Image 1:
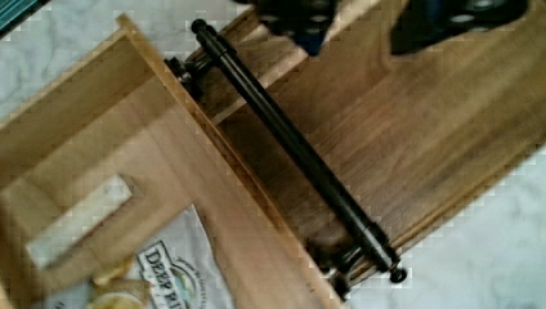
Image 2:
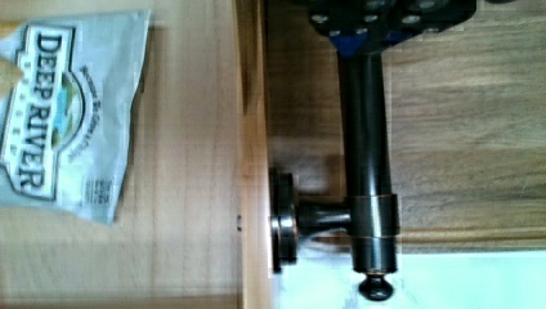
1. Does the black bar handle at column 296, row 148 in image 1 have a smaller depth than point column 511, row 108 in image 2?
No.
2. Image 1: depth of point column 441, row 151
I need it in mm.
406 mm.
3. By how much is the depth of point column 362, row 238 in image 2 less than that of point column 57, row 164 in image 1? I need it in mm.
244 mm.
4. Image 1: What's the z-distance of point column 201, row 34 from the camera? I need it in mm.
387 mm.
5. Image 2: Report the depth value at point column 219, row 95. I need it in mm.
265 mm.
